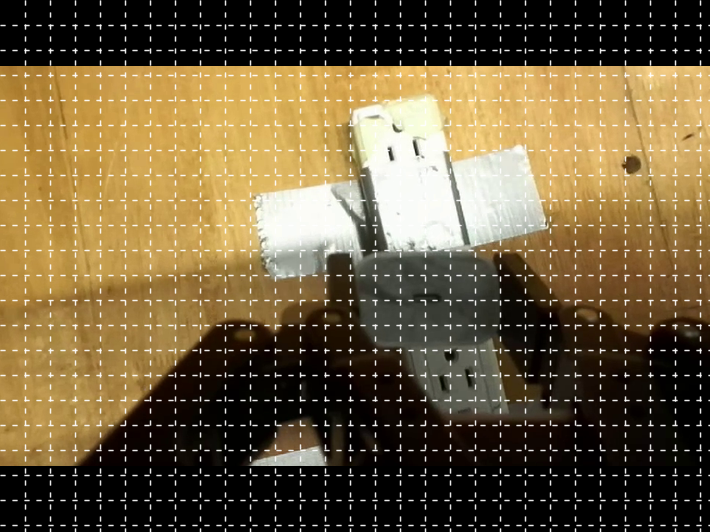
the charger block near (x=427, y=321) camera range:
16 cm
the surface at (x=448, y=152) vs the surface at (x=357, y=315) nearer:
The surface at (x=357, y=315)
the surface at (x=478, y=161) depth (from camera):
30 cm
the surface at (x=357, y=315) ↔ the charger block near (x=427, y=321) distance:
4 cm
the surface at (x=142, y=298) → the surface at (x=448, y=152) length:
18 cm
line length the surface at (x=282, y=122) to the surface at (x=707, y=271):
24 cm
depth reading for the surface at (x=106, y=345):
29 cm
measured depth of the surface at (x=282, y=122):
30 cm
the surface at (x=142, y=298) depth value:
29 cm
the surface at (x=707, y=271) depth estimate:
29 cm
